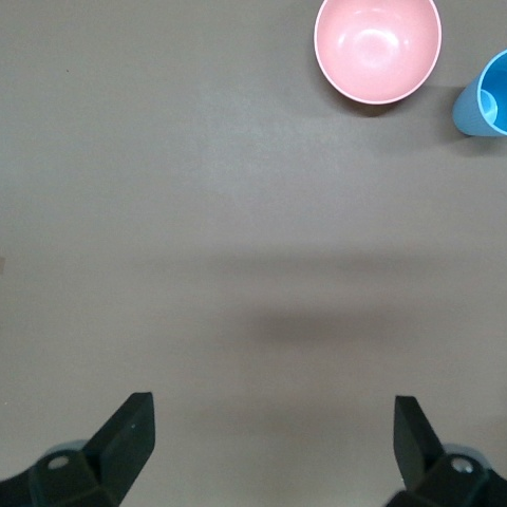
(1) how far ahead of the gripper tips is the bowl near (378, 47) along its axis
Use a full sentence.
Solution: The fingertips would draw level with the bowl near (378, 47) after a forward move of 336 millimeters.
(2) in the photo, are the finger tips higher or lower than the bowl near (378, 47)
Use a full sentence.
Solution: The finger tips are lower in the photo.
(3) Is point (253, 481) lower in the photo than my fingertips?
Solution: Yes.
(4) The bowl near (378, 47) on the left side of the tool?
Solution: No
